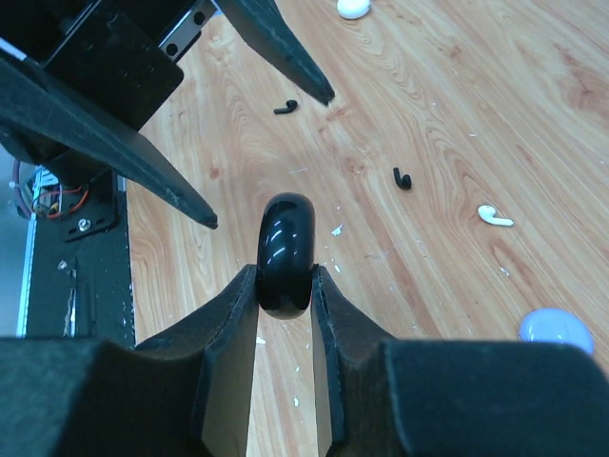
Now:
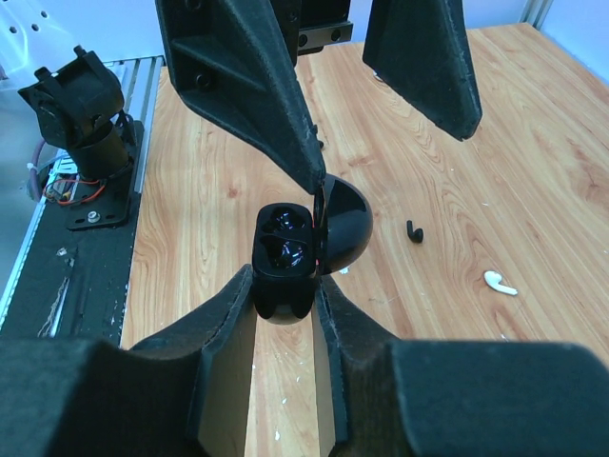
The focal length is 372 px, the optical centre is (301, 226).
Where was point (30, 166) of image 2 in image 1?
[13, 184]
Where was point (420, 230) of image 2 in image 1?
[407, 177]
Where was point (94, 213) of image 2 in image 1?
[84, 221]
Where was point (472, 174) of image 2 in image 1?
[455, 105]
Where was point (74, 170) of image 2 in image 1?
[56, 181]
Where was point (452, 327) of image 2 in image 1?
[451, 270]
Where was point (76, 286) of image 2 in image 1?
[83, 295]
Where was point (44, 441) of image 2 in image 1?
on the gripper
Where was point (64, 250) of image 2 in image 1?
[64, 263]
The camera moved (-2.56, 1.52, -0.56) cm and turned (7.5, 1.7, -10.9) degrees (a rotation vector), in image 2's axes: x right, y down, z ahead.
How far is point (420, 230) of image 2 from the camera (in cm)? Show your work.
Same point in image 1: (407, 177)
Lens distortion: small
Without the rotation = (407, 177) rotated by (-7.5, -1.7, 10.9) degrees = (397, 245)
Disparity in x = 397 − 420 = -23 px
Pixels from centre = 397 − 301 = 96 px
Depth = (focal length × move right − pixels from centre × move ahead) / disparity = (372 × (-2.56) − 96 × (-0.56)) / (-23) = (-952.32 − (-53.76)) / (-23) = -898.56 / (-23) = 39.1 cm
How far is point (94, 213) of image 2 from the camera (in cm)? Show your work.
Same point in image 1: (84, 221)
Lens distortion: small
Without the rotation = (84, 221) rotated by (-7.5, -1.7, 10.9) degrees = (69, 227)
Disparity in x = 69 − 94 = -25 px
Pixels from centre = 69 − 301 = -232 px
Depth = (focal length × move right − pixels from centre × move ahead) / disparity = (372 × (-2.56) − (-232) × (-0.56)) / (-25) = (-952.32 − 129.92) / (-25) = -1082.24 / (-25) = 43.3 cm
